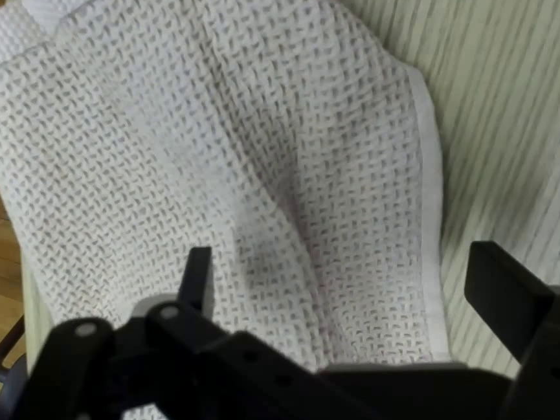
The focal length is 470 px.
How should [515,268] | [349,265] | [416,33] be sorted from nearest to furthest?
[515,268] < [416,33] < [349,265]

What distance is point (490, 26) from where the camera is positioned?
15.3 cm

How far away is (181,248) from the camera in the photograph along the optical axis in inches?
7.42

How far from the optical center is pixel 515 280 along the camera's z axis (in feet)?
0.43

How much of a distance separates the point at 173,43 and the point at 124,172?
0.197 feet

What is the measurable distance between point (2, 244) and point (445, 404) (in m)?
1.33

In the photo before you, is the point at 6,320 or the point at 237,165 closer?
the point at 237,165

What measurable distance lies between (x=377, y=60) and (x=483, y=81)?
3.9 centimetres

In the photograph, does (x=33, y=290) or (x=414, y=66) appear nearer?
(x=414, y=66)

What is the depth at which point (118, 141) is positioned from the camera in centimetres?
18.3

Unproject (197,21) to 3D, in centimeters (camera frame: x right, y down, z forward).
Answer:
(-2.6, -6.0, 14.8)

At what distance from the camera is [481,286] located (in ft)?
0.49

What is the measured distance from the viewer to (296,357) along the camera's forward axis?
158 mm

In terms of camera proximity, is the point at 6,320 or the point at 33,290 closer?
the point at 33,290

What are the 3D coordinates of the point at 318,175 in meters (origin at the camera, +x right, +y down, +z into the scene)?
(0.013, -0.012, 0.166)

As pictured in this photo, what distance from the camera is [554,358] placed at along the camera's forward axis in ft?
0.29

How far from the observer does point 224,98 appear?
0.492 feet

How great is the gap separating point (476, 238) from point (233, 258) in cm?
8.9

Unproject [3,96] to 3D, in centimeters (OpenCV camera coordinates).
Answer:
(-10.6, -4.4, 17.6)

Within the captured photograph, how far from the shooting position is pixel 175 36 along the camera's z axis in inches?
5.94

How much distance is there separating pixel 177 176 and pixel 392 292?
0.09 meters

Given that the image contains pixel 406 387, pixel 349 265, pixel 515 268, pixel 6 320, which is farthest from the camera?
pixel 6 320

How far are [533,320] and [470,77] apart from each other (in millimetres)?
80
